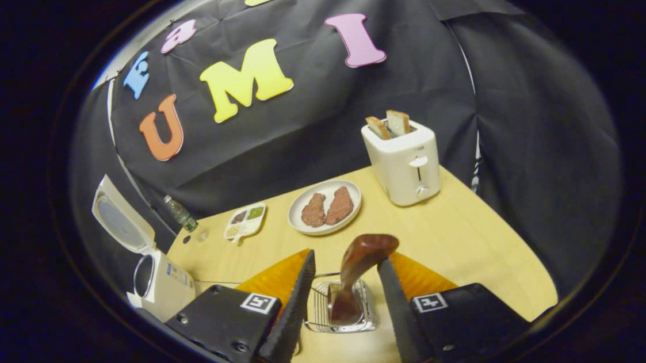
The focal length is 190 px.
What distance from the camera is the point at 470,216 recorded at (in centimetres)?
25.9

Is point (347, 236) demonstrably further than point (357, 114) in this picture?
No

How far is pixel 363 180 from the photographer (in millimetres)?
509

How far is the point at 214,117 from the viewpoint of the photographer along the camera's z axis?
2.003 feet

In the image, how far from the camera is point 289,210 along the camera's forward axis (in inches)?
18.59

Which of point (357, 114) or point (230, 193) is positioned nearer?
point (357, 114)

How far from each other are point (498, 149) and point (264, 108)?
97.6 centimetres

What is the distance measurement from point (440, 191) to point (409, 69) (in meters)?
0.539

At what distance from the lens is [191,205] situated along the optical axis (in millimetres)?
760

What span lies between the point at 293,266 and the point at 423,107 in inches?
28.90

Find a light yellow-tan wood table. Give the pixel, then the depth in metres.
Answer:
(467, 239), 0.226 metres

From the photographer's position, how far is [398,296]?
77 mm

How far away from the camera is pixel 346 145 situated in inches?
26.50

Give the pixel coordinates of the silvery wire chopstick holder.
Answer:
(320, 306)

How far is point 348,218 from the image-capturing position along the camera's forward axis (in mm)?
376

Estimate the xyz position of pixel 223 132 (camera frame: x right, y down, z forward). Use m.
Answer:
(-0.401, -0.216, 0.639)

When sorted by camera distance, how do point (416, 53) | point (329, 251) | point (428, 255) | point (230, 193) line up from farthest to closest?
point (230, 193), point (416, 53), point (329, 251), point (428, 255)

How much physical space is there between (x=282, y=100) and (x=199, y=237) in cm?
63.1

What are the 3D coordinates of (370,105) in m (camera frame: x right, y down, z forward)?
(0.164, -0.310, 0.601)
